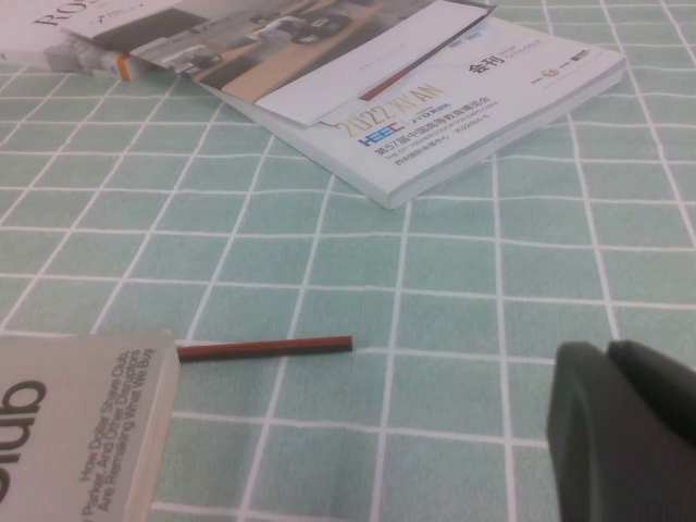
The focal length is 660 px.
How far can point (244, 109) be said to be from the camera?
45.6cm

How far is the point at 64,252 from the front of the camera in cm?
36.7

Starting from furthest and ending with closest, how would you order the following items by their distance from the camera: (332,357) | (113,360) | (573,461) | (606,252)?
(606,252), (332,357), (113,360), (573,461)

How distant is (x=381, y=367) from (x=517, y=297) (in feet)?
0.248

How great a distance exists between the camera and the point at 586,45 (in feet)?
1.520

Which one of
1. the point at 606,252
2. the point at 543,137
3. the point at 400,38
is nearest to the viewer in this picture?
the point at 606,252

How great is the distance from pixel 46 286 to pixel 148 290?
0.057m

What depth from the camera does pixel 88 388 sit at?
0.260 m

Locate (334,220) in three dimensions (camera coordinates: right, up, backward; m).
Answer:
(-0.003, 0.027, -0.366)

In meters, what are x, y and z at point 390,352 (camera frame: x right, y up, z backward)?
(0.023, -0.037, -0.290)

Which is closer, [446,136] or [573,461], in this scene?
[573,461]

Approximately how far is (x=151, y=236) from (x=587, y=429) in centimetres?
31.7

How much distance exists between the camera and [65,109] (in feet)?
1.636

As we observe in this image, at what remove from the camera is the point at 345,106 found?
17.07 inches

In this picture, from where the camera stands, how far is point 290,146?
1.410 feet

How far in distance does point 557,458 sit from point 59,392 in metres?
0.208

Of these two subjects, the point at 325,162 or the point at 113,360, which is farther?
the point at 325,162

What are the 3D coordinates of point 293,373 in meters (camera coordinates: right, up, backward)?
(-0.020, -0.046, -0.287)

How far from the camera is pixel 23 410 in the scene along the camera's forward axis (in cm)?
25.5

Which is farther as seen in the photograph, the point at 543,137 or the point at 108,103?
the point at 108,103

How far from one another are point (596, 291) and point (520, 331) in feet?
0.146

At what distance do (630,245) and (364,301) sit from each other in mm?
136

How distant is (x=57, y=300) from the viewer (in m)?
0.338
